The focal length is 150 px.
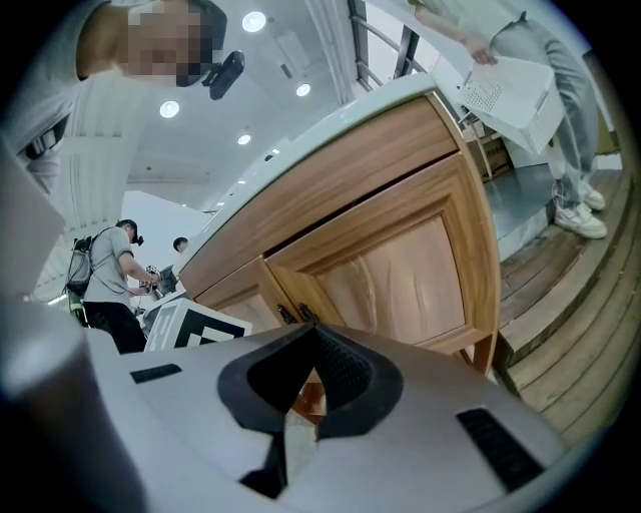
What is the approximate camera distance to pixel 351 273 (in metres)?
0.18

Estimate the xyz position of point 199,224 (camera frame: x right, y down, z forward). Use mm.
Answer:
(-3462, -774, 3697)

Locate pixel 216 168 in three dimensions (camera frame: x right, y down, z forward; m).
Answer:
(-4.272, -3.468, 5.154)

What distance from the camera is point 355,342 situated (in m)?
0.08

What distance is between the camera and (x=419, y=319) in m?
0.18

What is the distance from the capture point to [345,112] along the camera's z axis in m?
0.12

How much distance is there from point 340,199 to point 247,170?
24.006 ft

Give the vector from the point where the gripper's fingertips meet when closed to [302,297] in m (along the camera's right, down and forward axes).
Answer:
(-0.015, 0.011, 0.101)

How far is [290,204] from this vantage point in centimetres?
17.6

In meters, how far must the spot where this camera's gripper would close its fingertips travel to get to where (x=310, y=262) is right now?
0.09

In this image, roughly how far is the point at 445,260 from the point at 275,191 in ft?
0.73

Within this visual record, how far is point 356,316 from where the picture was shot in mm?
202

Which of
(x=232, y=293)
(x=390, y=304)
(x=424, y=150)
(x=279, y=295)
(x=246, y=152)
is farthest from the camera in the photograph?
(x=246, y=152)

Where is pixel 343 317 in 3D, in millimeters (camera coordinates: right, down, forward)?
(35, 95, 207)

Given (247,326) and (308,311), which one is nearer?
(247,326)

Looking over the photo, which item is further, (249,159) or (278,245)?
(249,159)

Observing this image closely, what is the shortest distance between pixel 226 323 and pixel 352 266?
0.488ft

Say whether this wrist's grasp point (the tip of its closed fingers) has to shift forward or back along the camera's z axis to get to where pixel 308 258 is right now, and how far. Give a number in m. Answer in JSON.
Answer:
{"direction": "forward", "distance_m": 0.081}

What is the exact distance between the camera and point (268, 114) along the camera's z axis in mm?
4257

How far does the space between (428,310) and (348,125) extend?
0.25m

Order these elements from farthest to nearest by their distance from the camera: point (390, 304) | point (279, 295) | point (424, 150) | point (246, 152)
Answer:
point (246, 152) → point (279, 295) → point (390, 304) → point (424, 150)

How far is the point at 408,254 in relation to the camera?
0.16 metres

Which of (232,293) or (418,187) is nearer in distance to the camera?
(418,187)

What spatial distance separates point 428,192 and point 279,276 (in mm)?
207

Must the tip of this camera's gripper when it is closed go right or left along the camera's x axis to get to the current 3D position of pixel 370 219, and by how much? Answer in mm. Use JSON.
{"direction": "right", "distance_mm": 62}

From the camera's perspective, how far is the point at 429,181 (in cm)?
12.7

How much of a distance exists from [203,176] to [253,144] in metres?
2.54
